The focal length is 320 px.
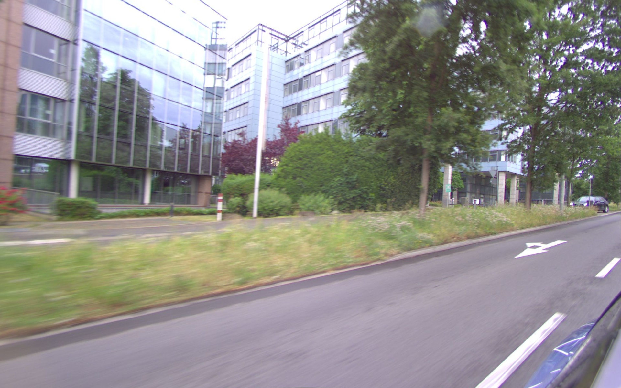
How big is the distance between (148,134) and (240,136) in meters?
8.43

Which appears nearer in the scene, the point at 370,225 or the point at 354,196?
the point at 370,225

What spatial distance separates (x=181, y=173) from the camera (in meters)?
28.5

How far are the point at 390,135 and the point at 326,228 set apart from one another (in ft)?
17.4

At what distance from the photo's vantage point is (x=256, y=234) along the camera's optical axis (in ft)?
24.7

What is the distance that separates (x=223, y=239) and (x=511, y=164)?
56.3 meters

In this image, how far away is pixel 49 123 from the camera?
64.5 ft

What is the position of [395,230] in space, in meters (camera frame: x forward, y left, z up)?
(8.61, -2.39, -1.04)

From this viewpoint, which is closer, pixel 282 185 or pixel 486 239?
pixel 486 239

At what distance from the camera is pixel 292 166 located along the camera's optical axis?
18439mm

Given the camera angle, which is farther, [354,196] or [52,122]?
[52,122]

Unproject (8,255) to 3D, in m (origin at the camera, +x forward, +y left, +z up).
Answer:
(4.46, 4.13, -0.87)

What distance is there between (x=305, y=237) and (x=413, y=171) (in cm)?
1555

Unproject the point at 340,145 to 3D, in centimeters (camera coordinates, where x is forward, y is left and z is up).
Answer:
(1838, -195, 244)

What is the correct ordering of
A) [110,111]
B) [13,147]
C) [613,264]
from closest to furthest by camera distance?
[613,264]
[13,147]
[110,111]

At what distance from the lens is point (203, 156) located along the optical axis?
28636mm

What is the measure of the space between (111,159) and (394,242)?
20.9 m

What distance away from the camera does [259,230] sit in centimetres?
775

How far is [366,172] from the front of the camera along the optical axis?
18.4 metres

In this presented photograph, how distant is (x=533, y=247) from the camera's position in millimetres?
9233

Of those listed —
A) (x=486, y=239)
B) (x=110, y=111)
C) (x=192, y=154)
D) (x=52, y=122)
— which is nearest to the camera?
(x=486, y=239)

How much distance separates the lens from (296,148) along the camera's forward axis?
18808 mm

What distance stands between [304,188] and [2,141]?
16382 millimetres
